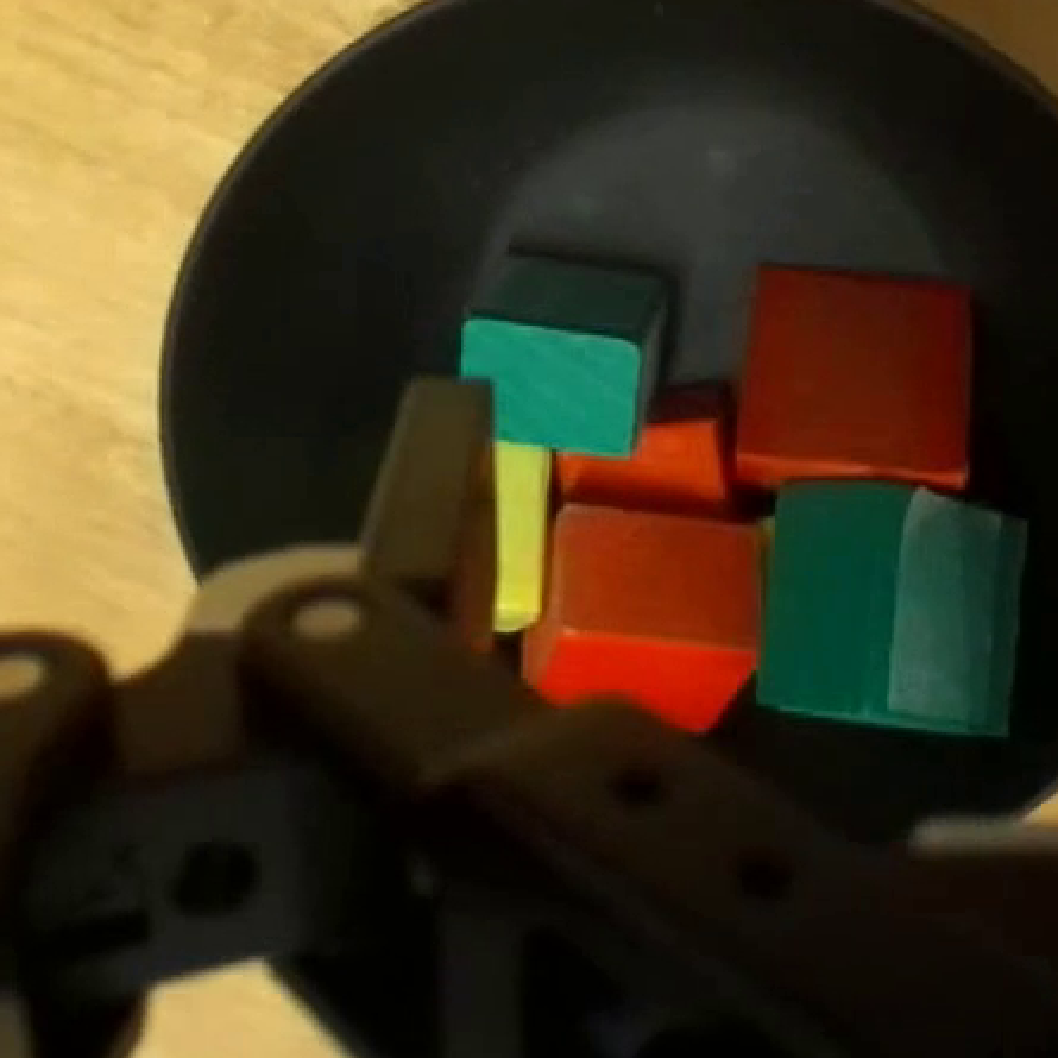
Imagine someone sliding the teal block seen at (x=559, y=334) over to the red block seen at (x=857, y=341). Right or left, in the image?
[a] right
[b] left
[a]

I need the red block seen at (x=857, y=341) at the bowl seen at (x=697, y=115). Do I move it left or right in the picture?
[a] left
[b] right
[a]

So the gripper opens to 9 centimeters. Is the red block seen at (x=857, y=341) narrow enough for it?
[a] No
[b] Yes
[b]

The direction from the teal block seen at (x=559, y=334) to the bowl seen at (x=697, y=115) in the image: down or up?
[a] down
[b] up
[b]

Which vertical direction in the image is the red block seen at (x=857, y=341) from the bowl seen at (x=697, y=115)? Pick up or down.
[a] up
[b] down
[b]

Is a finger opening of 2.1 centimeters wide enough for the teal block seen at (x=559, y=334)?
[a] Yes
[b] No
[b]

